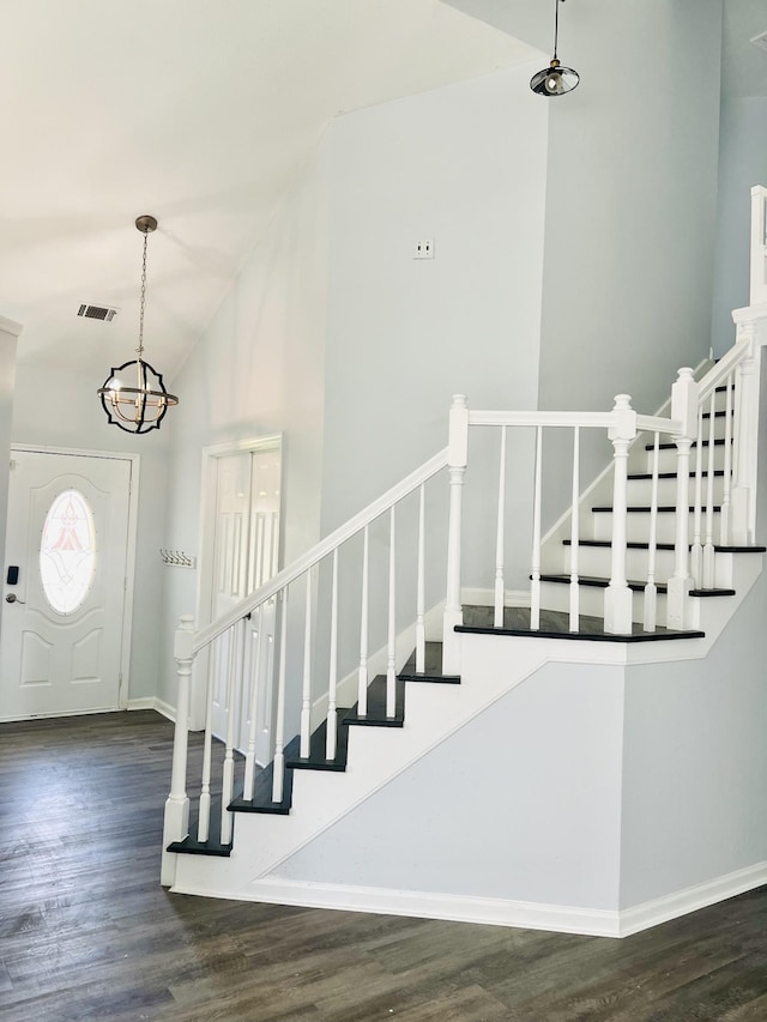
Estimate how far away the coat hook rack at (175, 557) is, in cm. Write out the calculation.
Edge pixels: (160, 556), (196, 562)
True size ≈ 28.0 cm
Size in the image = sqrt((196 - 160)^2 + (562 - 556)^2) = 36 px
Focal length ≈ 760 px
Depth = focal length * true size / size in the image = 760 * 28.0 / 36 = 591.1 cm
